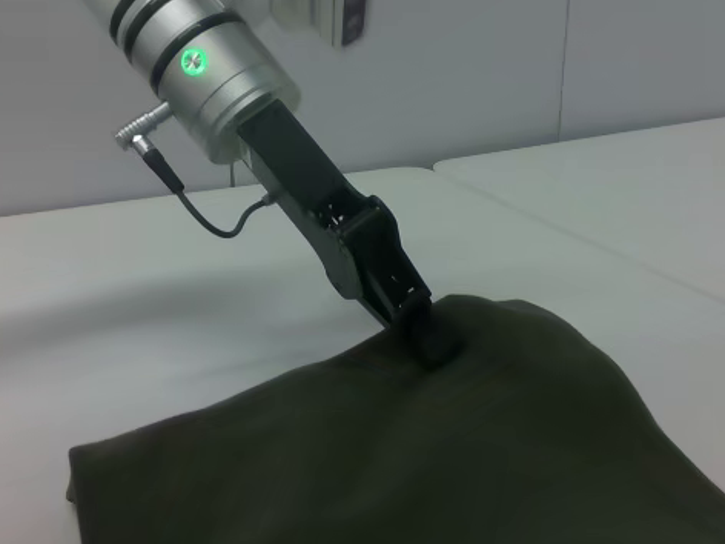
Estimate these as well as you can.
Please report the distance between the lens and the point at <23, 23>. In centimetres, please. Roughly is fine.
81 cm, roughly.

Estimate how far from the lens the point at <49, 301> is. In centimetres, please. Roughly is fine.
66 cm, roughly.

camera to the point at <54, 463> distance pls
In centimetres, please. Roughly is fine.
I'd say 46 cm.

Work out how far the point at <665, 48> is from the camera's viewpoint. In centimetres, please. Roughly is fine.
112 cm.

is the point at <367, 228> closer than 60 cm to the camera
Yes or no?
Yes

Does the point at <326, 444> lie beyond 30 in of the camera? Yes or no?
No

